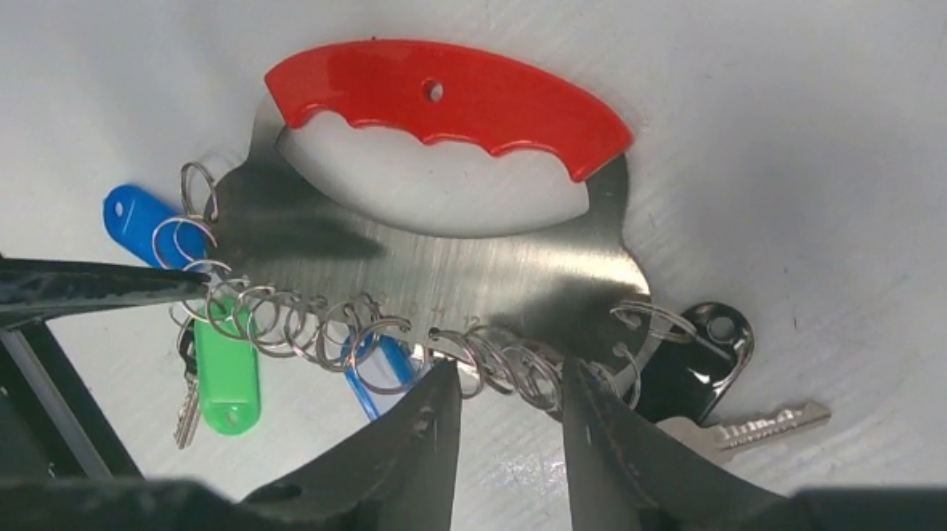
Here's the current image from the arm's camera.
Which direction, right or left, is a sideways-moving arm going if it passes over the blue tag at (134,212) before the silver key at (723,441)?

right

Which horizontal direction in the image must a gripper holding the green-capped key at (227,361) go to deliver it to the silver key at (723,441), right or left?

right

